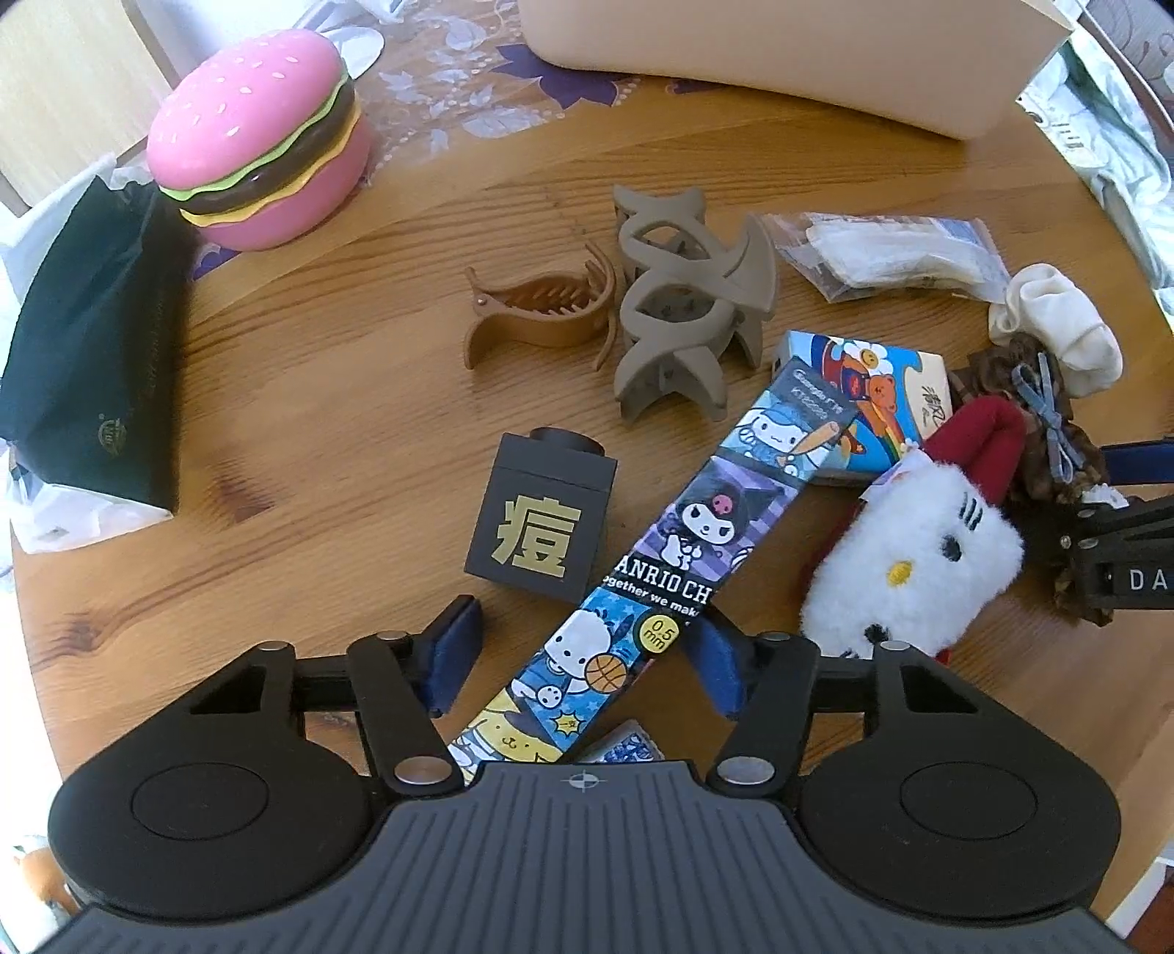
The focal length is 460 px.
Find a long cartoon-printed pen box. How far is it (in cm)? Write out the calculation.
Pixel: (662, 584)
Endpoints: (622, 558), (692, 619)
Size in the image = sqrt((692 - 622)^2 + (619 - 558)^2) = 93 px
Physical size: about 2.3 cm
Distance = focal length * physical size / size in the image = 460 * 2.3 / 93 = 11.4 cm
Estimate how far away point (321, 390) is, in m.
0.158
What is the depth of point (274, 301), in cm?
16.6
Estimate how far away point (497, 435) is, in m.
0.150
